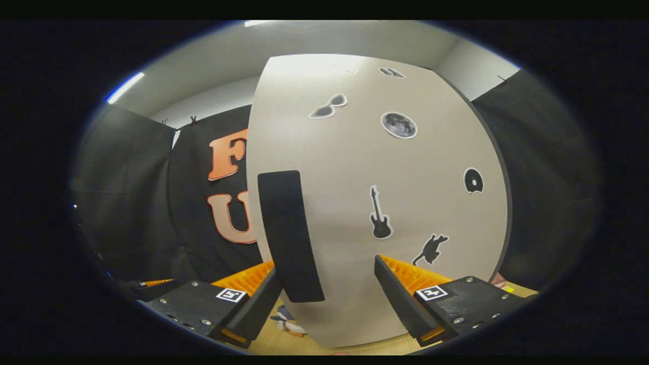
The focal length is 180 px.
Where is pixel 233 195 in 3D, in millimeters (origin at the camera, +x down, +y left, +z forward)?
(66, 449, 775)

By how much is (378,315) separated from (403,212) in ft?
0.47

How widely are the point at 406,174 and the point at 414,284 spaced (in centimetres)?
13.6

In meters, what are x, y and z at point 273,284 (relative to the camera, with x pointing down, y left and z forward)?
(0.080, 0.036, 0.099)

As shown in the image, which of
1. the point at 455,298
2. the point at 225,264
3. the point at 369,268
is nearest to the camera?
the point at 455,298

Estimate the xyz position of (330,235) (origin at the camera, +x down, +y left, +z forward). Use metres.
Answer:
(0.057, -0.005, 0.158)

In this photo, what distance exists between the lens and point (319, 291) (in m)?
0.11

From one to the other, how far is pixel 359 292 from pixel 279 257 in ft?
0.33

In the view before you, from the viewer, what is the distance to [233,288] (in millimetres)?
78

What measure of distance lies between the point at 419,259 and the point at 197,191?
0.99m

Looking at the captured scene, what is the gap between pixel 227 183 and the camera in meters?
0.79

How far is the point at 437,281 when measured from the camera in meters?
0.08

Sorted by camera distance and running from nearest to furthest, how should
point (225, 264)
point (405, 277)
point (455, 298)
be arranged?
point (455, 298), point (405, 277), point (225, 264)

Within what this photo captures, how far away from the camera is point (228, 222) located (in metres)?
0.75

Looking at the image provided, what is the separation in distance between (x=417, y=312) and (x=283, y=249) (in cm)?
9.9

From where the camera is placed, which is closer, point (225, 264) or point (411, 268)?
point (411, 268)

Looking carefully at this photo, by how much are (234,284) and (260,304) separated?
0.076 feet

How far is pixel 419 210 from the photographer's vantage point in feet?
0.56

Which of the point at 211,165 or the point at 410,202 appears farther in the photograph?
the point at 211,165

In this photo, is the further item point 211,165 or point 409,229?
point 211,165

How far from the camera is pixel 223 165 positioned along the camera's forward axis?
31.43 inches

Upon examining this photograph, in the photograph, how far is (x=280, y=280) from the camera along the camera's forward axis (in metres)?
0.11

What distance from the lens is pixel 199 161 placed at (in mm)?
797
